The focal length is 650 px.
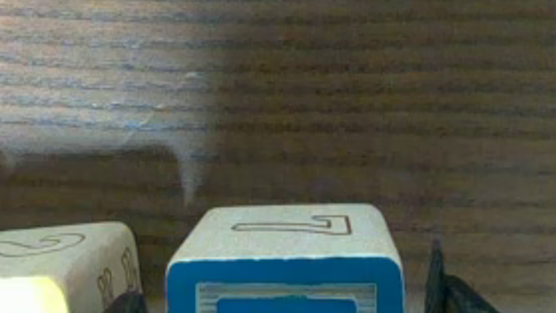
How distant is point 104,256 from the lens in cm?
9.9

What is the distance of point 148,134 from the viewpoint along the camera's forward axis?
0.366 feet

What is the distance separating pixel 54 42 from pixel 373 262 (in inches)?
2.65

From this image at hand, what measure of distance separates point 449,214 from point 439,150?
1.1cm

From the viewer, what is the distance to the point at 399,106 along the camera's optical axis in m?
0.108

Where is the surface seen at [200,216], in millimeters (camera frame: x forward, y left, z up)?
(113, 13, -10)

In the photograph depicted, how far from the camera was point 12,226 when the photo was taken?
11.6 centimetres

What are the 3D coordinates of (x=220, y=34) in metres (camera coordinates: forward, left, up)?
(0.108, 0.010, 0.021)

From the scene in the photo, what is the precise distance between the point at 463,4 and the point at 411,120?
0.068 feet

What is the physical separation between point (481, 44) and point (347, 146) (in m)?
0.028

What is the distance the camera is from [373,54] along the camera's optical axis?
10.7 cm

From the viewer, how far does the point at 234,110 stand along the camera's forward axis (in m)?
0.110

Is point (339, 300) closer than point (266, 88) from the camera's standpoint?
Yes

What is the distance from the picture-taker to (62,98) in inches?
4.40

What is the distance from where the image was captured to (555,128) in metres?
0.106

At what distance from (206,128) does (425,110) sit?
0.037m

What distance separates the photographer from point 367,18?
106 millimetres

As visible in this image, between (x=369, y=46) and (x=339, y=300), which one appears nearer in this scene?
(x=339, y=300)

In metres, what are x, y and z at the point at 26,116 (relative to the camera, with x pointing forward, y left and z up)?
(0.113, 0.044, 0.007)

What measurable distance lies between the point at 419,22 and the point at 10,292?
0.240 ft

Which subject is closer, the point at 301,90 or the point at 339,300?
the point at 339,300
